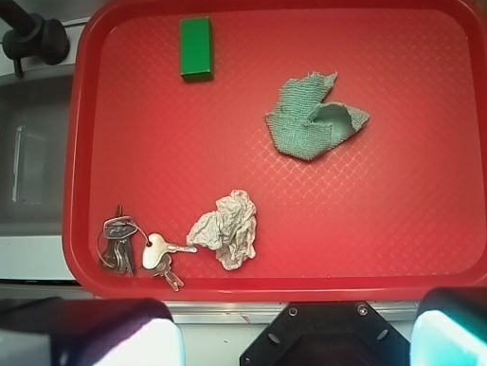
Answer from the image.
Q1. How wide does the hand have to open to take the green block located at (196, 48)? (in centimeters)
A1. Approximately 3 cm.

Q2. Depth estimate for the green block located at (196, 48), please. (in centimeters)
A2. Approximately 31 cm.

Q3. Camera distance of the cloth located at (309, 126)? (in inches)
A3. Approximately 12 in.

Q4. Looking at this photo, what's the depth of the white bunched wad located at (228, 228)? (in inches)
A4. Approximately 11 in.

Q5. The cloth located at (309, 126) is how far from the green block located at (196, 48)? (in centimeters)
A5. Approximately 14 cm.

